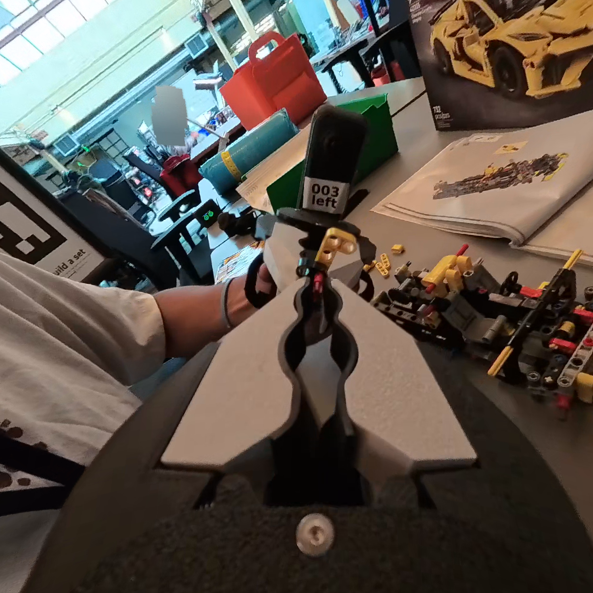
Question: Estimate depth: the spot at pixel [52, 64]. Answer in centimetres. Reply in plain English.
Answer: The distance from the camera to the spot at pixel [52, 64] is 513.4 centimetres.

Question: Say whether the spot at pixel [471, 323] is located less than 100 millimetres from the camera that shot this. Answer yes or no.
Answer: no

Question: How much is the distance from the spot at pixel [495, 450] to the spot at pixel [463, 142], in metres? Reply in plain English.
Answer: distance from the spot at pixel [495, 450] to the spot at pixel [463, 142] is roughly 0.582 metres

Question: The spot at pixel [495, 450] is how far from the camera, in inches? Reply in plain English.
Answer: The spot at pixel [495, 450] has a depth from the camera of 2.4 inches.

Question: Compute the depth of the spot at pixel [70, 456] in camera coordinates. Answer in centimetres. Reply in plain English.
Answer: The camera is separated from the spot at pixel [70, 456] by 25.2 centimetres.

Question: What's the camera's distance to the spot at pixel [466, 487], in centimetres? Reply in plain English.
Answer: The camera is separated from the spot at pixel [466, 487] by 5.5 centimetres.

